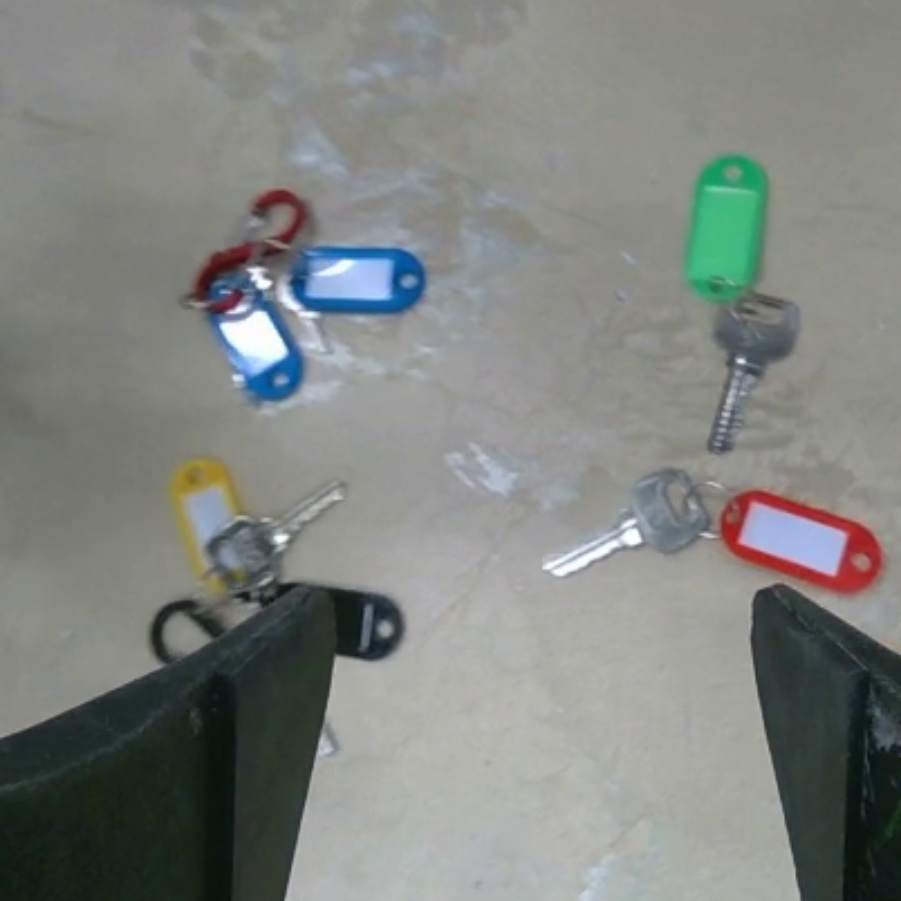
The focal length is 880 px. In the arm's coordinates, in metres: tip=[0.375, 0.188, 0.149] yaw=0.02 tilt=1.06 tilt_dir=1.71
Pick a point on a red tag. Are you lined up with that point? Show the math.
Red tag: pixel (814, 545)
Going straight down, the gripper lands at: (633, 624)
Gap right in the picture ≈ 0.054 m
Gap up in the picture ≈ 0.023 m
Picture right, in the arm's axes = (cos(yaw), sin(yaw)) = (cos(0.02), sin(0.02)) = (1.000, 0.020)
Picture up, in the arm's axes = (-sin(yaw), cos(yaw)) = (-0.020, 1.000)
Move = gap right × picture right + gap up × picture up = 0.054 × (1.000, 0.020) + 0.023 × (-0.020, 1.000) = (0.054, 0.024) m
New position = tip + move = (0.375, 0.188) + (0.054, 0.024) = (0.429, 0.212) m
Length of the move = √(0.054² + 0.024²) = 0.059 m
Lined up (within 0.02 m)? 0.059 ≥ 0.02, so no
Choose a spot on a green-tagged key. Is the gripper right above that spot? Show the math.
Green-tagged key: pixel (729, 196)
Going straight down, the gripper lands at: (633, 624)
Gap right in the picture ≈ 0.034 m
Gap up in the picture ≈ 0.135 m
Picture right, in the arm's axes = (cos(yaw), sin(yaw)) = (cos(0.02), sin(0.02)) = (1.000, 0.020)
Picture up, in the arm's axes = (-sin(yaw), cos(yaw)) = (-0.020, 1.000)
Move = gap right × picture right + gap up × picture up = 0.034 × (1.000, 0.020) + 0.135 × (-0.020, 1.000) = (0.031, 0.136) m
New position = tip + move = (0.375, 0.188) + (0.031, 0.136) = (0.406, 0.324) m
Length of the move = √(0.031² + 0.136²) = 0.139 m
Lined up (within 0.02 m)? 0.139 ≥ 0.02, so no
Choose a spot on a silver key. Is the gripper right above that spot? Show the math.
Silver key: pixel (664, 516)
Going straight down, the gripper lands at: (633, 624)
Gap right in the picture ≈ 0.010 m
Gap up in the picture ≈ 0.034 m
Picture right, in the arm's axes = (cos(yaw), sin(yaw)) = (cos(0.02), sin(0.02)) = (1.000, 0.020)
Picture up, in the arm's axes = (-sin(yaw), cos(yaw)) = (-0.020, 1.000)
Move = gap right × picture right + gap up × picture up = 0.010 × (1.000, 0.020) + 0.034 × (-0.020, 1.000) = (0.009, 0.034) m
New position = tip + move = (0.375, 0.188) + (0.009, 0.034) = (0.384, 0.222) m
Length of the move = √(0.009² + 0.034²) = 0.035 m
Lined up (within 0.02 m)? 0.035 ≥ 0.02, so no
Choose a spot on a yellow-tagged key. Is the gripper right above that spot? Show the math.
Yellow-tagged key: pixel (202, 487)
Going straight down, the gripper lands at: (633, 624)
Gap right in the picture ≈ -0.150 m
Gap up in the picture ≈ 0.049 m
Picture right, in the arm's axes = (cos(yaw), sin(yaw)) = (cos(0.02), sin(0.02)) = (1.000, 0.020)
Picture up, in the arm's axes = (-sin(yaw), cos(yaw)) = (-0.020, 1.000)
Move = gap right × picture right + gap up × picture up = -0.150 × (1.000, 0.020) + 0.049 × (-0.020, 1.000) = (-0.151, 0.046) m
New position = tip + move = (0.375, 0.188) + (-0.151, 0.046) = (0.224, 0.234) m
Length of the move = √((-0.151)² + 0.046²) = 0.158 m
Lined up (within 0.02 m)? 0.158 ≥ 0.02, so no
